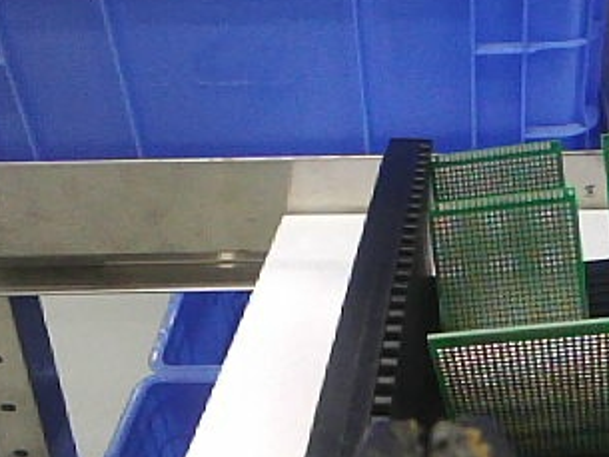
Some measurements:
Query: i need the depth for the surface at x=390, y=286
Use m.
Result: It's 0.33 meters away.
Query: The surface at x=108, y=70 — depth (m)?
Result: Roughly 0.59 meters from the viewpoint.
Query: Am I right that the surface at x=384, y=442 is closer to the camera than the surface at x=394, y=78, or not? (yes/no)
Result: yes
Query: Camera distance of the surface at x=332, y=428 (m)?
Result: About 0.26 meters from the camera.
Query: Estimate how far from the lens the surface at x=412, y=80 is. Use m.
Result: Depth: 0.57 meters.
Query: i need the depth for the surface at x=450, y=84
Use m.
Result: 0.56 meters or so.
